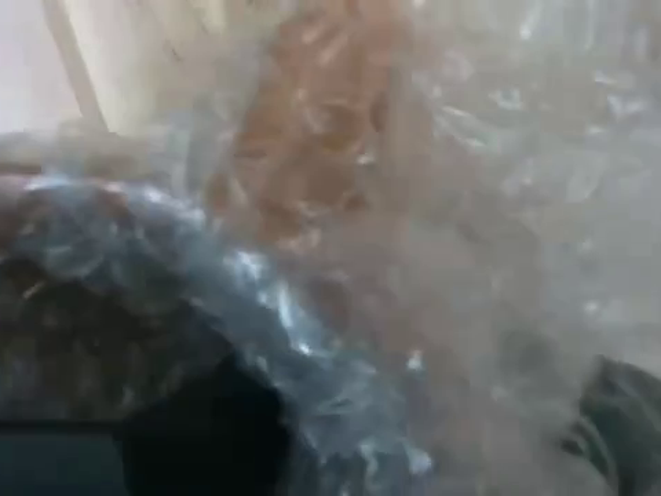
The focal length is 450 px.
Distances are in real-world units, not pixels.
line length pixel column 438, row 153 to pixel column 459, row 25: 4 centimeters.
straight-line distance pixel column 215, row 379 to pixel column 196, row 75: 10 centimeters.
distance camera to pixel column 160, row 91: 14 centimeters.
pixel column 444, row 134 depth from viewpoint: 12 centimeters.
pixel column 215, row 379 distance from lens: 7 centimeters.
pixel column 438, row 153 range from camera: 12 centimeters.
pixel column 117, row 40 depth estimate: 14 centimeters.
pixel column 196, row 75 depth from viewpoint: 14 centimeters.
